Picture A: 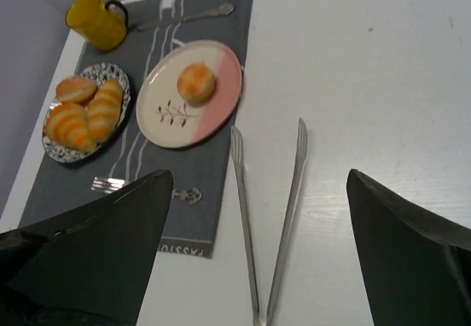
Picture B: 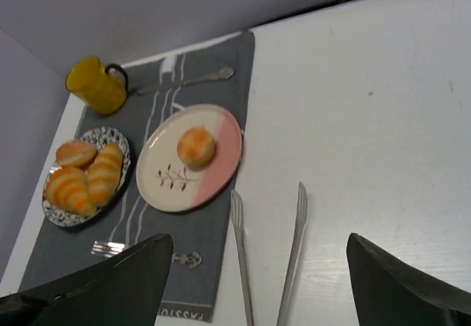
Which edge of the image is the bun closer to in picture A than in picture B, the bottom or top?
Top
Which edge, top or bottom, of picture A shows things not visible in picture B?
Bottom
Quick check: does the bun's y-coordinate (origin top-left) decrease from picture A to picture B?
No
